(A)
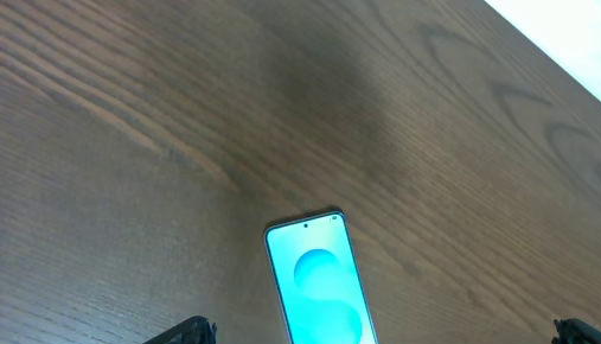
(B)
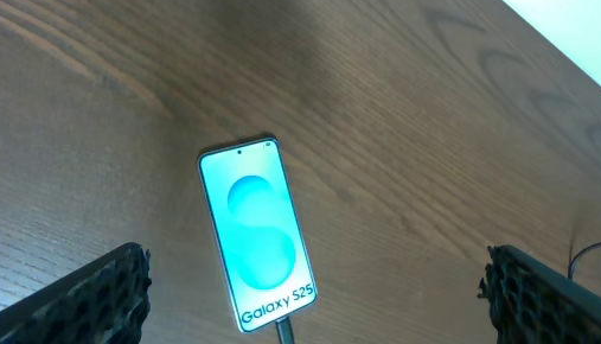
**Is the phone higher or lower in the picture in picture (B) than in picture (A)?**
higher

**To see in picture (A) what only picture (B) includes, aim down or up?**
down

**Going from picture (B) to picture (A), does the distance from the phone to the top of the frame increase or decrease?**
increase

